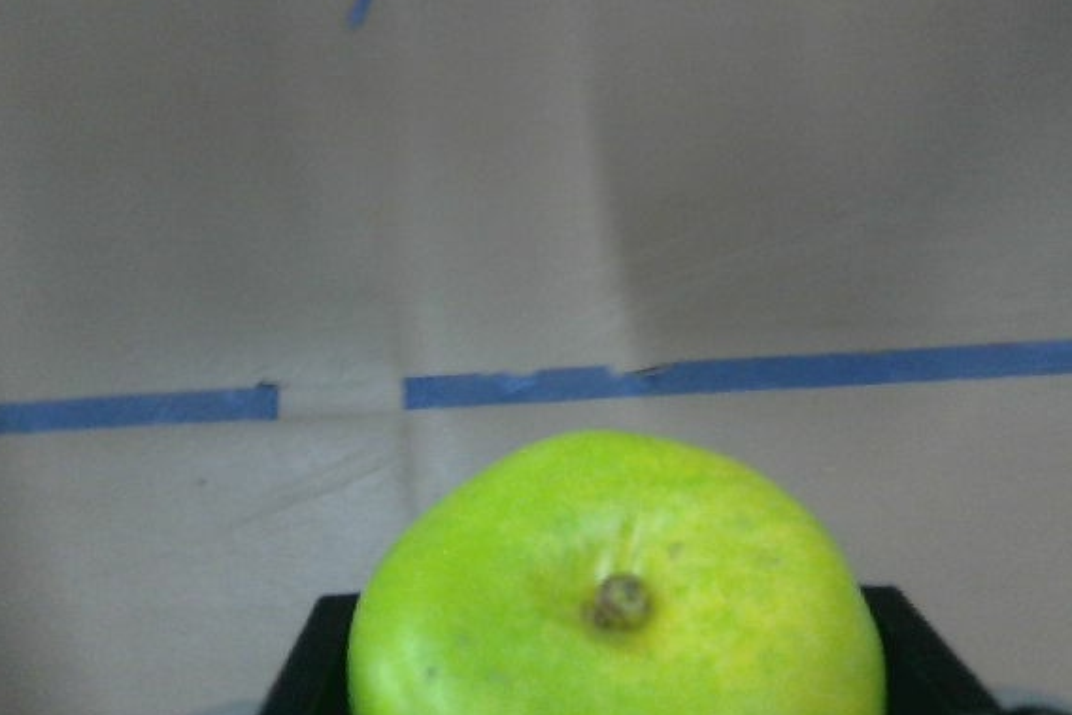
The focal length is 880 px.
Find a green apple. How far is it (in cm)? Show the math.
Location: (616, 593)
Edge pixels: (363, 593), (859, 593)
Span in the image = 859 - 363 = 496 px
Real span: about 7.7 cm
Depth = focal length * real span / span in the image = 880 * 7.7 / 496 = 13.7 cm
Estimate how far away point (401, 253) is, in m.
0.235
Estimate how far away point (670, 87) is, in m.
0.217
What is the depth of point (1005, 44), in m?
0.209
